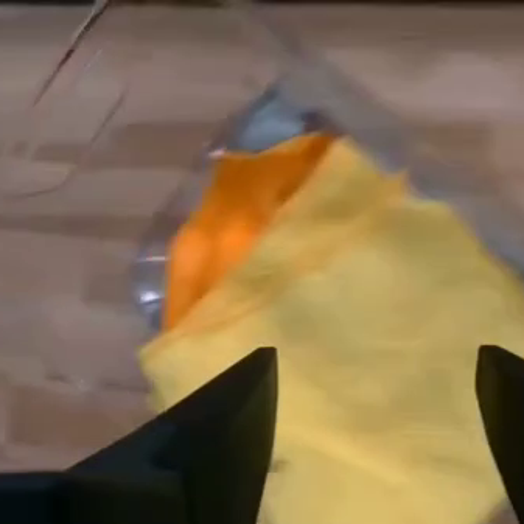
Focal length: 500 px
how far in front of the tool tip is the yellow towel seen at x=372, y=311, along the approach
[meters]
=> 0.113 meters
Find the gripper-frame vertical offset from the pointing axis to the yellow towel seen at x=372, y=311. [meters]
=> 0.037 meters down
